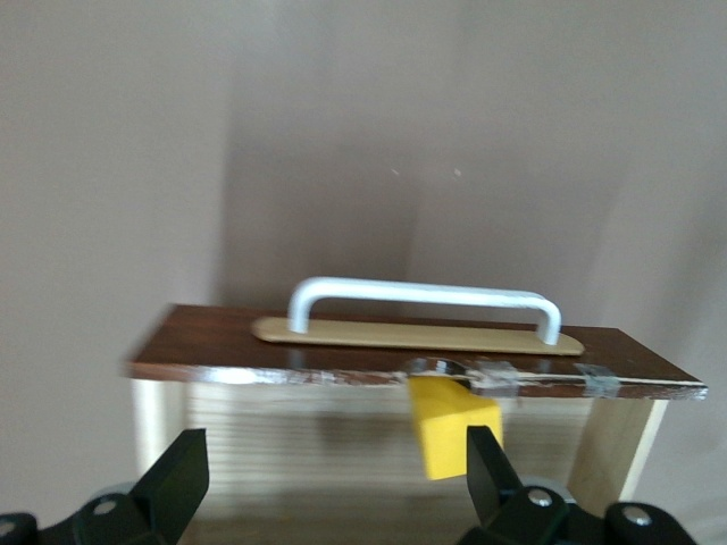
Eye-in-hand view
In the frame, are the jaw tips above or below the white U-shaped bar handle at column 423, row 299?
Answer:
below
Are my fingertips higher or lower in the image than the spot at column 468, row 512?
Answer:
higher
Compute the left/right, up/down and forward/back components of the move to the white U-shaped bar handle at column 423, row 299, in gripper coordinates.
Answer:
right: 45 mm, up: 34 mm, forward: 99 mm
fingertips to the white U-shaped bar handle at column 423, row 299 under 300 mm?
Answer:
yes
